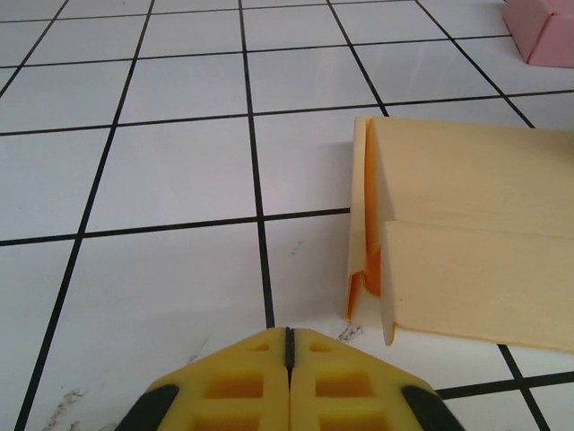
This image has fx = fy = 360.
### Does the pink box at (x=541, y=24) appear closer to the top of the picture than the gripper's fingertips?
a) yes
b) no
a)

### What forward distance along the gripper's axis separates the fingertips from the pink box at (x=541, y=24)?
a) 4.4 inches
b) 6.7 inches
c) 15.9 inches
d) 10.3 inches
d)

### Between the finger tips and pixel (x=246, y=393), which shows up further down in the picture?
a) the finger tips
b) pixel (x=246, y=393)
b)

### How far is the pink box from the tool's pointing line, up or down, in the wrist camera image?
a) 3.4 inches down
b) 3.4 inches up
b)

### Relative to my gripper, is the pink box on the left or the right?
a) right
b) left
a)

